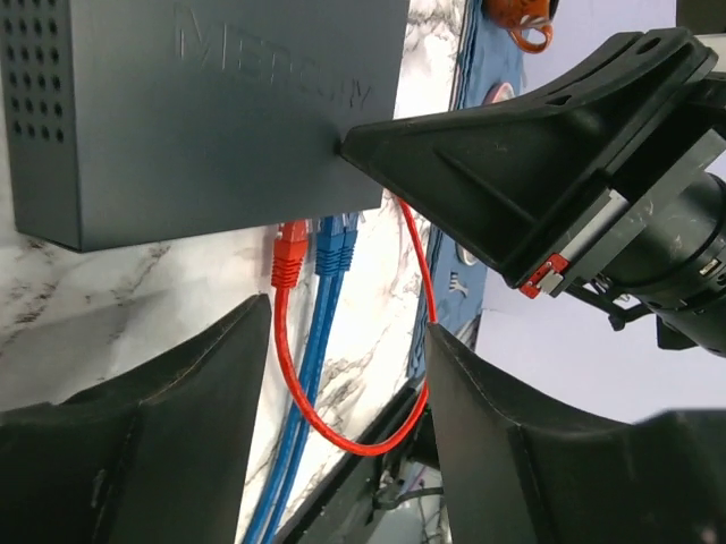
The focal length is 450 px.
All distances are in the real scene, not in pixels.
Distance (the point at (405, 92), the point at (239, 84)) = 190 millimeters
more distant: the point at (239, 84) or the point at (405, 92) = the point at (405, 92)
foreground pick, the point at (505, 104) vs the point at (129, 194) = the point at (129, 194)
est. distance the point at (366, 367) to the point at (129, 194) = 262 millimeters
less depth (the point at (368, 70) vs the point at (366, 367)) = the point at (368, 70)
